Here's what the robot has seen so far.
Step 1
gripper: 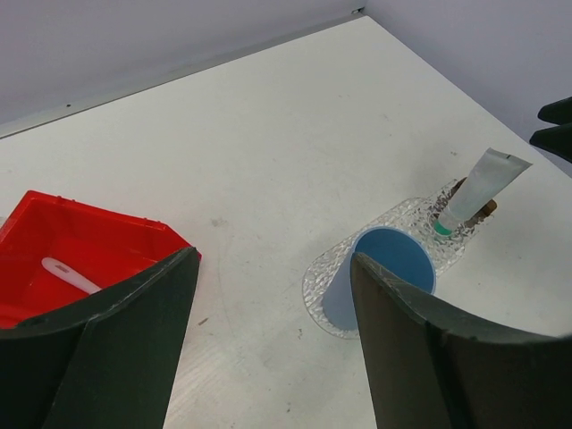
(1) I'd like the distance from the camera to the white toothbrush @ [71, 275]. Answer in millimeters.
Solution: approx. 369mm
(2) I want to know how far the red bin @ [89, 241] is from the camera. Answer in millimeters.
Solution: approx. 401mm
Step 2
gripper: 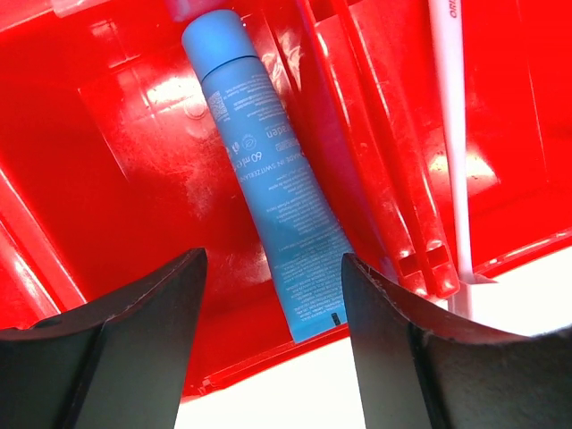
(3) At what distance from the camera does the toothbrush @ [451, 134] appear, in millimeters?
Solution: approx. 161mm
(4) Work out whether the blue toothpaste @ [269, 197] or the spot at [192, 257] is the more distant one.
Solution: the blue toothpaste @ [269, 197]
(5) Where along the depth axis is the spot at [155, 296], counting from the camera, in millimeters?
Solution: approx. 94mm
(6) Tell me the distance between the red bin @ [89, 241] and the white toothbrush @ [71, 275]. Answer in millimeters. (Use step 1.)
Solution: approx. 47mm
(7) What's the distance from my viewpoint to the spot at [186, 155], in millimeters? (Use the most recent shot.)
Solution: approx. 181mm
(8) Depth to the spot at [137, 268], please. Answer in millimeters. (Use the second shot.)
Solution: approx. 160mm
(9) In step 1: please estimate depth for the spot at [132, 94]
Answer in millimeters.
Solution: approx. 544mm
